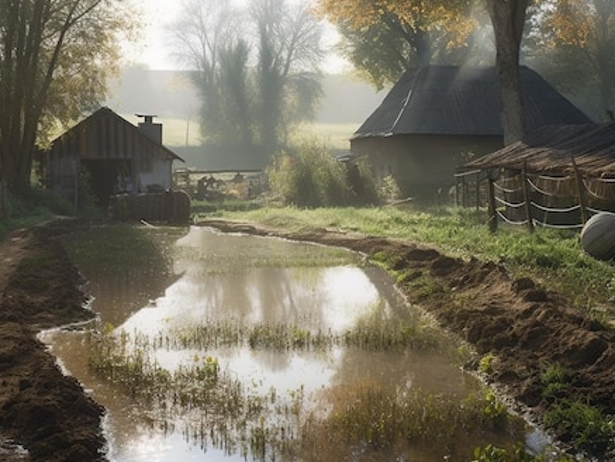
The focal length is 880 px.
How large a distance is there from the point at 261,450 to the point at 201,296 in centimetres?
855

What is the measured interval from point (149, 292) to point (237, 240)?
1118 centimetres

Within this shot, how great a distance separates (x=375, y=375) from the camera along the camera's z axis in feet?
33.7

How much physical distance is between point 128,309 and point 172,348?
10.7 feet

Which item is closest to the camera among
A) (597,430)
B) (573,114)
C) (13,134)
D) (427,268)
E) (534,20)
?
(597,430)

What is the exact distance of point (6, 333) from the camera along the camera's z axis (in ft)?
35.7

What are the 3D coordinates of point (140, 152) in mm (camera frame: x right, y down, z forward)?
(-7774, -3625, 40362)

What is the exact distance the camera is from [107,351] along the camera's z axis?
36.1 ft

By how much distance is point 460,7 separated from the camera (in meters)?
31.0

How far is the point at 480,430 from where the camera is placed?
27.1ft

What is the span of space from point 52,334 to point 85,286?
179 inches

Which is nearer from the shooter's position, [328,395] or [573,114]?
[328,395]

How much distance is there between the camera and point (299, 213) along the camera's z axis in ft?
109

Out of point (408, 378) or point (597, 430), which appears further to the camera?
point (408, 378)

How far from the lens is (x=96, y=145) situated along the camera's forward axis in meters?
39.6

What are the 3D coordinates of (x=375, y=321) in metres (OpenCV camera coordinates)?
(1.02, 1.38, 13.39)

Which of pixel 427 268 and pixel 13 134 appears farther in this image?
pixel 13 134

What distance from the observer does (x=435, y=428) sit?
8199mm

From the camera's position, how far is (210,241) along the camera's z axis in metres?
26.7

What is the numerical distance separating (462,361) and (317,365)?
1.81 metres

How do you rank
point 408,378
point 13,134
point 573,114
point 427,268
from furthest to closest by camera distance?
point 573,114, point 13,134, point 427,268, point 408,378

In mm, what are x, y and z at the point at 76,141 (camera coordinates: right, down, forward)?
(-10506, -4067, 39465)

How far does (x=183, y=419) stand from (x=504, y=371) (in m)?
3.85
